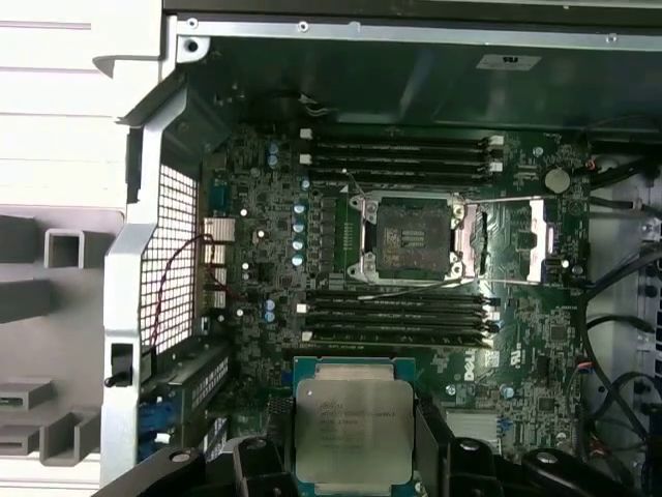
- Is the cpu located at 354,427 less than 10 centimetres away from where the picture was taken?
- no
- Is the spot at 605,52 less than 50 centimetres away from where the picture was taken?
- yes
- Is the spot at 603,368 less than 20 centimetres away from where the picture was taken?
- no
